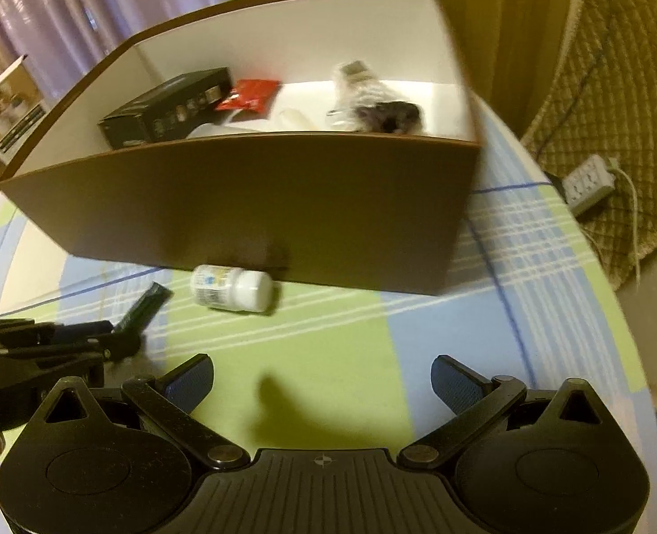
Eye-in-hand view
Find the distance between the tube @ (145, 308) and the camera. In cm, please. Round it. approximately 21 cm
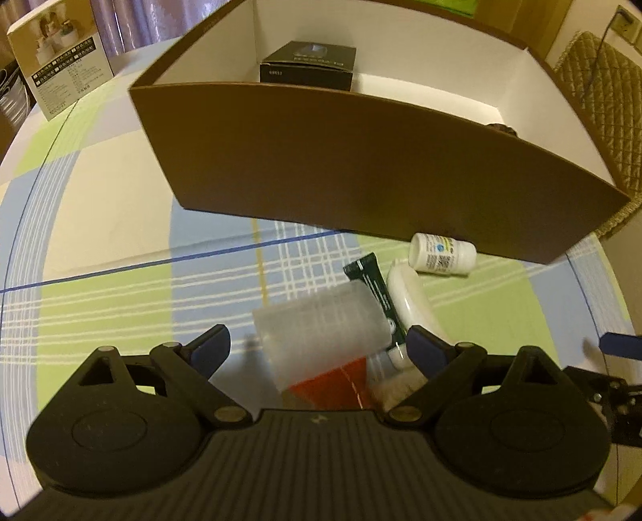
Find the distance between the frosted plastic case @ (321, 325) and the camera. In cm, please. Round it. approximately 18 cm
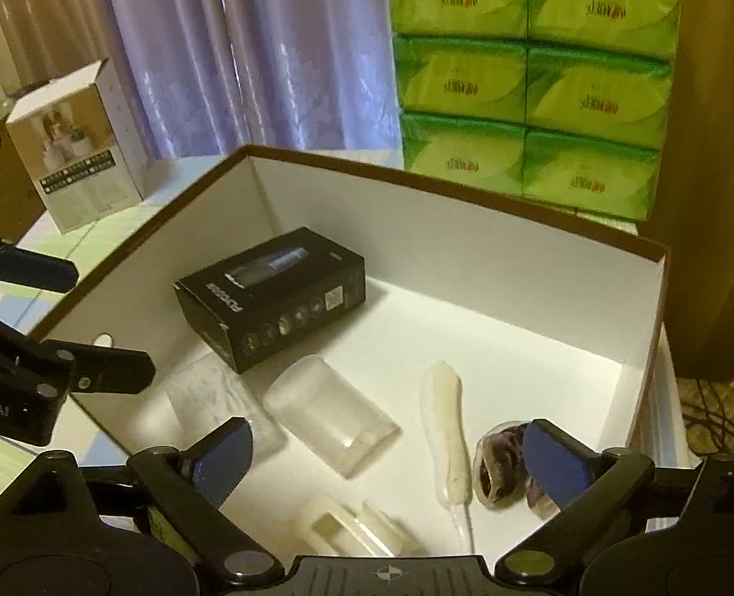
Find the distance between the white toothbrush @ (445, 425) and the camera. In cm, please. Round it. approximately 31 cm
